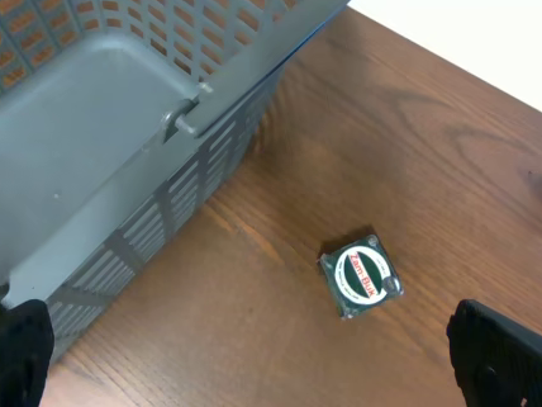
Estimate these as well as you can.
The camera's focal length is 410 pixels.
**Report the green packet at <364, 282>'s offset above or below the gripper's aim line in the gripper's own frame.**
down: 7.6 in

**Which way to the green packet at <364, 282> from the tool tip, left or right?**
right

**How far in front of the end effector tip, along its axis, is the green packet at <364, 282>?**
9.6 in

